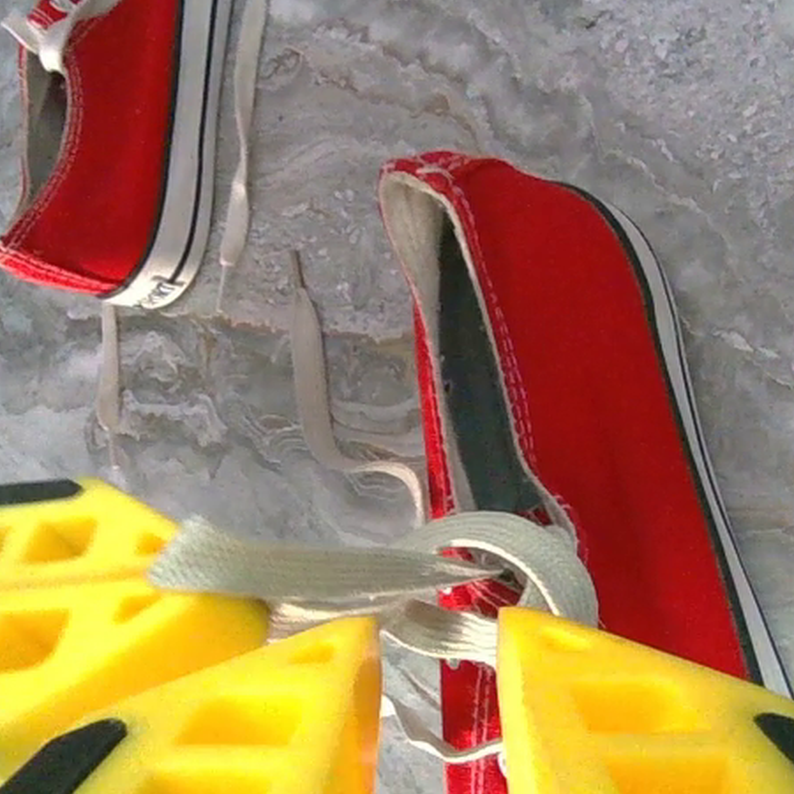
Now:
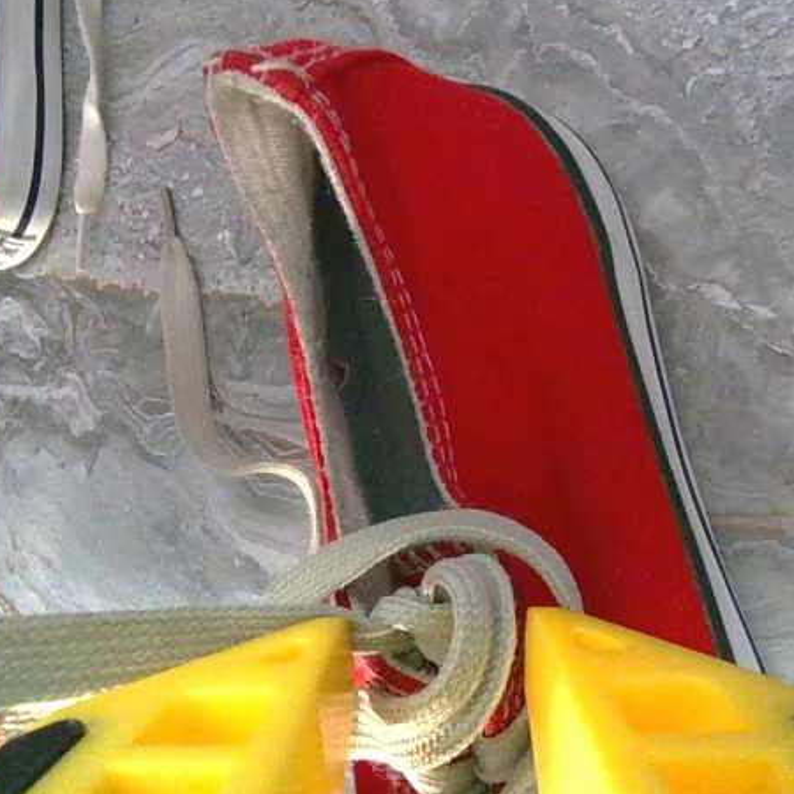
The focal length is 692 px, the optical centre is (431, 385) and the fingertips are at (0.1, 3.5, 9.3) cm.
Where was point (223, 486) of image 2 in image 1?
[328, 487]
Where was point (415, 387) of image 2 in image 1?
[508, 393]
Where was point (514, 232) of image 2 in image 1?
[583, 287]
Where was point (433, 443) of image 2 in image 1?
[519, 434]
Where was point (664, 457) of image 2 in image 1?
[693, 464]
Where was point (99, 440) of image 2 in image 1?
[223, 450]
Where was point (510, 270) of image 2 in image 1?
[580, 314]
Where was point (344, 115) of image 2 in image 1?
[472, 202]
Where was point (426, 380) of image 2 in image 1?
[515, 388]
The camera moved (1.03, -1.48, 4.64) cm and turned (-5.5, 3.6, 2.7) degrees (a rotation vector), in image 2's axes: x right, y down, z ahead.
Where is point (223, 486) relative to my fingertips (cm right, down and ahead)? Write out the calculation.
Same point in image 1: (328, 487)
Lens distortion: small
Without the rotation = (328, 487) rotated by (5.5, -3.6, -2.7) degrees = (288, 426)
Shift in x = 288 - 223 = 65 px
Pixels from centre = 288 - 431 = -143 px
Depth = (focal length * move right - pixels from centre * move ahead) / shift = (692 * 1.03 - (-143) * 4.64) / 65 = (712.76 - (-663.52)) / 65 = 1376.28 / 65 = 21.2 cm
Right of the camera = (x - centre x) * depth / focal length = (223 - 431) * 21.2 / 692 = -6.4 cm
Down from the camera = (y - centre y) * depth / focal length = (486 - 385) * 21.2 / 692 = 3.1 cm
Offset = (right, down, depth) - fingertips = (-6.4, 3.1, 21.2) - (0.1, 3.5, 9.3) = (-6.5, -0.4, 11.9) cm
Between the fingers? no
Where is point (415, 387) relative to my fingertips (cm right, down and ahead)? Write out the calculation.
Same point in image 1: (508, 393)
Lens distortion: small
Without the rotation = (508, 393) rotated by (5.5, -3.6, -2.7) degrees = (463, 324)
Shift in y = 324 - 387 = -63 px
Pixels from centre = 324 - 385 = -61 px
Depth = (focal length * move down - pixels from centre * move ahead) / shift = (692 * (-1.48) - (-61) * 4.64) / (-63) = (-1024.16 - (-283.04)) / (-63) = -741.12 / (-63) = 11.8 cm
Right of the camera = (x - centre x) * depth / focal length = (415 - 431) * 11.8 / 692 = -0.3 cm
Down from the camera = (y - centre y) * depth / focal length = (387 - 385) * 11.8 / 692 = 0.0 cm
Offset = (right, down, depth) - fingertips = (-0.3, 0.0, 11.8) - (0.1, 3.5, 9.3) = (-0.4, -3.5, 2.5) cm
Between the fingers? no
